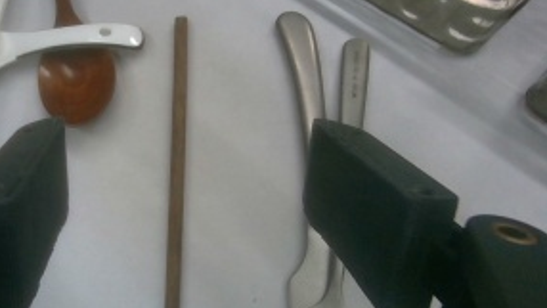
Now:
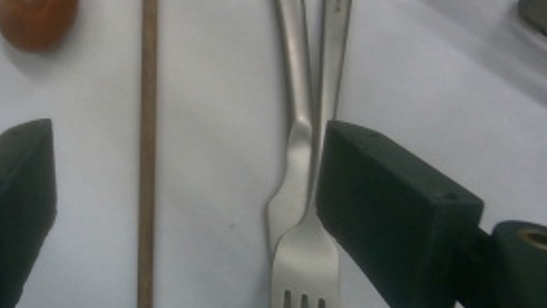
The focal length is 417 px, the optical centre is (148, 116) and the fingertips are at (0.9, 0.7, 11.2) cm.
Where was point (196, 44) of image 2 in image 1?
[222, 124]
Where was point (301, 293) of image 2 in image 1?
out of view
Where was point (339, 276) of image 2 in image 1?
out of view
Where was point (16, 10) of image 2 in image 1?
[58, 86]
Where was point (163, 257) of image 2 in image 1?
out of view
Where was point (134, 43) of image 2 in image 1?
[165, 120]
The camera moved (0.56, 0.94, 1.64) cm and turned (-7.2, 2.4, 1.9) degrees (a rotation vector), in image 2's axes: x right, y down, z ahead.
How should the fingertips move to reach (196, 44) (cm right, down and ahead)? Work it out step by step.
In image 1: (222, 124)
Lens distortion: small
Without the rotation = (222, 124) rotated by (7.2, -2.4, -1.9) degrees = (204, 69)
Disparity in y = 69 − 44 = 25 px
Pixels from centre = 69 − 116 = -47 px
Depth = (focal length × move down − pixels from centre × move ahead) / disparity = (417 × 0.94 − (-47) × 1.64) / 25 = (391.98 − (-77.08)) / 25 = 469.06 / 25 = 18.8 cm
Right of the camera = (x − centre x) × depth / focal length = (196 − 148) × 18.8 / 417 = 2.2 cm
Down from the camera = (y − centre y) × depth / focal length = (44 − 116) × 18.8 / 417 = -3.2 cm
Offset = (right, down, depth) − fingertips = (2.2, -3.2, 18.8) − (0.9, 0.7, 11.2) = (1.3, -3.9, 7.6) cm
Is that point where the fingertips would close? no
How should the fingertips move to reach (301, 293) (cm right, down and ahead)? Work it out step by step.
In image 1: out of view, so can't triangulate
Estimated depth ≈ 14.7 cm
Right of the camera = (x − centre x) × depth / focal length = (301 − 148) × 14.7 / 417 = 5.4 cm
Down from the camera = (y − centre y) × depth / focal length = (293 − 116) × 14.7 / 417 = 6.2 cm
Offset = (right, down, depth) − fingertips = (5.4, 6.2, 14.7) − (0.9, 0.7, 11.2) = (4.5, 5.5, 3.5) cm
Is that point where the fingertips would close? no
